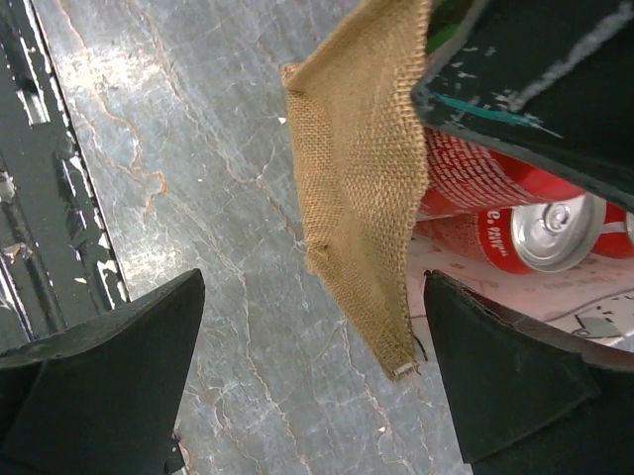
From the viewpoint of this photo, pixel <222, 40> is 238 mm away.
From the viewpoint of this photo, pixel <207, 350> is 269 mm away.
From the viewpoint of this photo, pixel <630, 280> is 192 mm away.
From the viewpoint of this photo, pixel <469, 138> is 100 mm away.
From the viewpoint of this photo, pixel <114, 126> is 232 mm away.
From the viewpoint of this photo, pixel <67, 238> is 236 mm away.
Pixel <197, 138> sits 244 mm from the camera.
